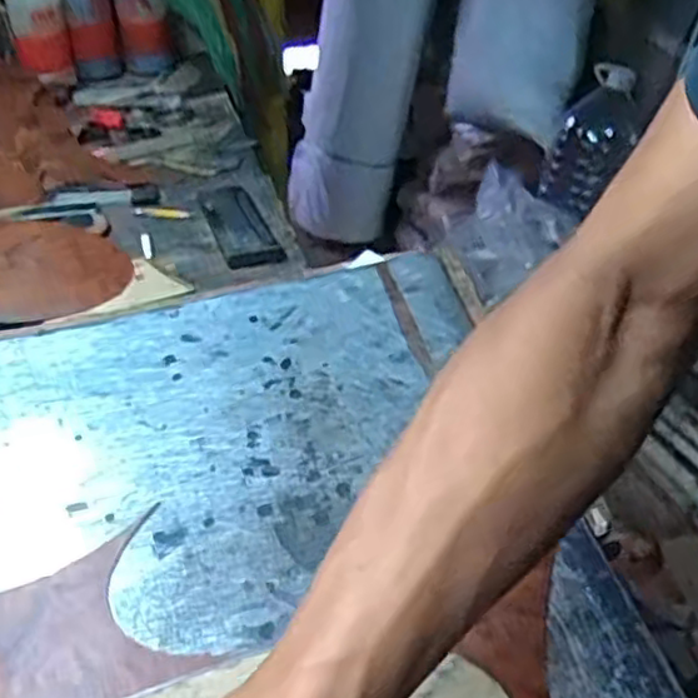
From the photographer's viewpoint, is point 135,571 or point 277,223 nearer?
point 135,571

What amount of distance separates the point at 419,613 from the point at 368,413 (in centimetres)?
28.4

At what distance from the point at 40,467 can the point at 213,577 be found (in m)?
0.157

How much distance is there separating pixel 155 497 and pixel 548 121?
5.726 feet

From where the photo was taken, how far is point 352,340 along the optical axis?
2.047 feet

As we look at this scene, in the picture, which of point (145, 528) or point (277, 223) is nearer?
point (145, 528)

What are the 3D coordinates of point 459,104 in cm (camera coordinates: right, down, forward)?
(26.4, -58.5, 201.9)

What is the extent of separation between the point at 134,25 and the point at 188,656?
39.63 inches

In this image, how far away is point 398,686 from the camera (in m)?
0.286

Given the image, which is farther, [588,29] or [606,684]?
[588,29]

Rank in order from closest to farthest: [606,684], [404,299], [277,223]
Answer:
[606,684], [404,299], [277,223]

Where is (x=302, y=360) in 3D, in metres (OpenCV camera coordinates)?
(-0.036, 0.009, 0.610)

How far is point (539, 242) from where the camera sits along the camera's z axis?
6.193 feet

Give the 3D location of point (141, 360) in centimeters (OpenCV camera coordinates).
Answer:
(-15.9, 0.9, 62.0)

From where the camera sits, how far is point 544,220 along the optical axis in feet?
6.201

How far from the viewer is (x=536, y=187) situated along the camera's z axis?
1.899 metres

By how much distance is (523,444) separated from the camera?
0.302 m

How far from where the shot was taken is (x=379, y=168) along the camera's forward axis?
93.47 inches

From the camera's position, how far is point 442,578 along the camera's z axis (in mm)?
291

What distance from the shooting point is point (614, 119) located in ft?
6.011

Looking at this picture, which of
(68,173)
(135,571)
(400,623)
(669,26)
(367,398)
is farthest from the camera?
(669,26)

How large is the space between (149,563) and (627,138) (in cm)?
166.1

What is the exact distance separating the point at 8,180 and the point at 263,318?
1.493 ft
